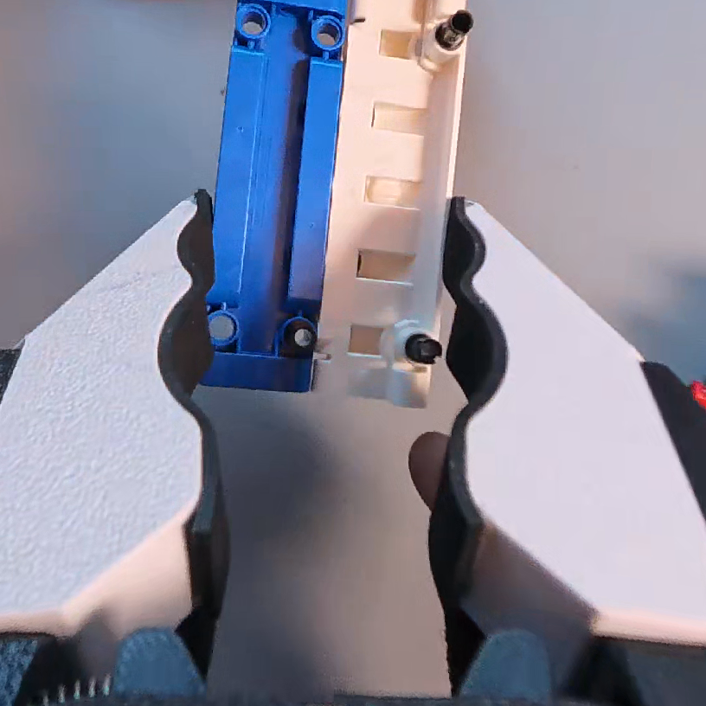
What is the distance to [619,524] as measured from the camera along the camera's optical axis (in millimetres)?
74

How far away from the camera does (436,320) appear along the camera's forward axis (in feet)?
0.47

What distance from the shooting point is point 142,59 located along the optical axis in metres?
0.25

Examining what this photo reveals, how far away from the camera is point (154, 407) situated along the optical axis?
0.09 m

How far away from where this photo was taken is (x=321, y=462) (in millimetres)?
183

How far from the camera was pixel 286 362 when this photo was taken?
0.14 meters

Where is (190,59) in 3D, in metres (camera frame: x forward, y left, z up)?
(0.246, 0.060, 0.110)

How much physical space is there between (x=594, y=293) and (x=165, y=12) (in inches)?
7.58

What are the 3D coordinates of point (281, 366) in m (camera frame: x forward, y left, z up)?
(0.141, 0.014, -0.002)

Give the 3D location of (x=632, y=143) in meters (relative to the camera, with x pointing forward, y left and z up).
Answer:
(0.222, -0.091, 0.070)

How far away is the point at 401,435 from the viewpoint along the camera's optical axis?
0.608 ft

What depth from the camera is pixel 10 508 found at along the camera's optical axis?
0.07 m

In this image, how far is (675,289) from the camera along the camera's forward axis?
0.20 meters
